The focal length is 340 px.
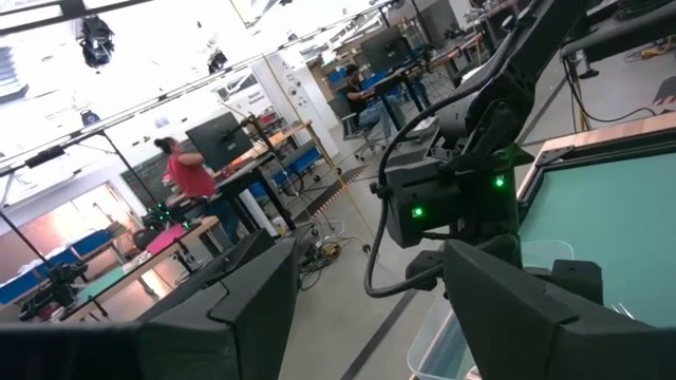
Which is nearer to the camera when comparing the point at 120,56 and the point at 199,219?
the point at 199,219

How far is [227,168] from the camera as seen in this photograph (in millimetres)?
3410

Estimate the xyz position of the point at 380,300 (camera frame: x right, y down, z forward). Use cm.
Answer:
(24.0, 64.7, 206.3)

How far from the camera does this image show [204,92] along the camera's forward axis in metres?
4.866

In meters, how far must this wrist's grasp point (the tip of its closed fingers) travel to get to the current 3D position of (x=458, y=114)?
0.240

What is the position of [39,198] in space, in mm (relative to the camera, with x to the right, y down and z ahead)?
(-3356, 65, 3767)

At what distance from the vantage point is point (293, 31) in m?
5.183

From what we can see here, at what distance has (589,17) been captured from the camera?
0.908 metres

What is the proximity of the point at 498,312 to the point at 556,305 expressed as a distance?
0.014 metres

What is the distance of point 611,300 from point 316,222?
3492mm

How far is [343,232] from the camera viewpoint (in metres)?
3.246

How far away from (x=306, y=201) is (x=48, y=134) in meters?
3.027

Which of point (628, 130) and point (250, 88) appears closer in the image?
point (628, 130)

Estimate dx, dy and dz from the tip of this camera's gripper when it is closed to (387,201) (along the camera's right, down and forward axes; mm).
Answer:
(34, -11, 221)

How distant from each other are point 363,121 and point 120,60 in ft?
10.239

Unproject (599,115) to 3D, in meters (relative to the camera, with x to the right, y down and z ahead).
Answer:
(2.028, -0.609, 2.656)

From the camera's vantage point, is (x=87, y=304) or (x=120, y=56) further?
(x=120, y=56)

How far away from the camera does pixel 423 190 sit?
312 millimetres

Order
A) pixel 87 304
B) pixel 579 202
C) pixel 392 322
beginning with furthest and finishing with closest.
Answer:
pixel 87 304, pixel 392 322, pixel 579 202

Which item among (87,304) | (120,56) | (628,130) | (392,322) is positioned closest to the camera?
(628,130)

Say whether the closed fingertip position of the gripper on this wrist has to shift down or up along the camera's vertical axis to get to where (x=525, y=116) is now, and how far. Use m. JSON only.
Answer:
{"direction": "up", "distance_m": 0.087}

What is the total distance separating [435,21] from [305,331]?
16.158ft

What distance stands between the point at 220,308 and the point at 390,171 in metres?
0.267

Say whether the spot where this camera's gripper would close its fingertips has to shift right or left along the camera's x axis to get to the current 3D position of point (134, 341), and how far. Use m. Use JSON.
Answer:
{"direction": "left", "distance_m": 0.031}

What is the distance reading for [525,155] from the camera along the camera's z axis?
0.326 metres

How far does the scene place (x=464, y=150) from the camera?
0.986 ft

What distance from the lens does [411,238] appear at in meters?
0.313
